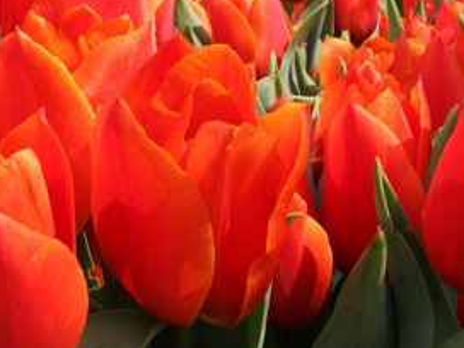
### what is distance between the tulip petal seen at <150, 220> and the orange tulip seen at <195, 185>
Measure in millimetres.
about 15 mm

### How far apart are the spot at <9, 178> and the spot at <220, 208> in real space, point to point? Measure in millimetres.
about 58 mm

### The spot at <193, 205> — depth? Measure in millimetres.
about 450 mm

### please estimate depth for the tulip petal seen at <150, 220>
Measure in millimetres.
about 451 mm

### What depth would a depth sensor at the camera report for the orange tulip seen at <195, 185>? Measure in millimetres.
about 450 mm

### distance from camera to the spot at <350, 234>? Measure in millimetres.
about 455 mm

### Find the distance between the spot at <9, 178> and the camera. Measure in millimetres.
about 449 mm

### Estimate the distance from the camera to the spot at <220, 208>. Measure in millimetres.
about 451 mm

